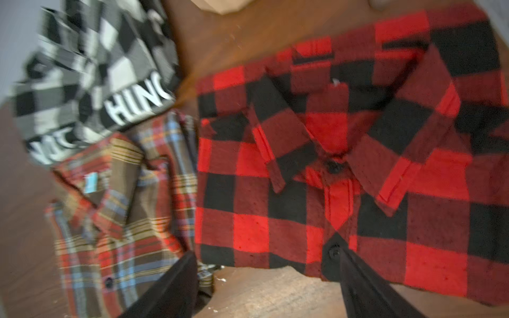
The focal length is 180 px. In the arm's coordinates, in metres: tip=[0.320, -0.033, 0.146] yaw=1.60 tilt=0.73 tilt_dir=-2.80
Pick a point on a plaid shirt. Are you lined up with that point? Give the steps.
Plaid shirt: at (354, 131)
Spot straight below the gripper: (280, 232)
Error right in the picture ≈ 0.076 m
Error up in the picture ≈ 0.093 m
Picture right, in the arm's axes = (cos(yaw), sin(yaw)) = (cos(1.60), sin(1.60)) = (-0.029, 1.000)
Picture up, in the arm's axes = (-sin(yaw), cos(yaw)) = (-1.000, -0.029)
Move = error right × picture right + error up × picture up = 0.076 × (-0.029, 1.000) + 0.093 × (-1.000, -0.029) = (-0.095, 0.073) m
Target = tip + move = (0.320, -0.033) + (-0.095, 0.073) = (0.225, 0.040) m
Distance to move = √((-0.095)² + 0.073²) = 0.120 m
Lined up (within 0.02 m)? 0.120 ≥ 0.02, so no
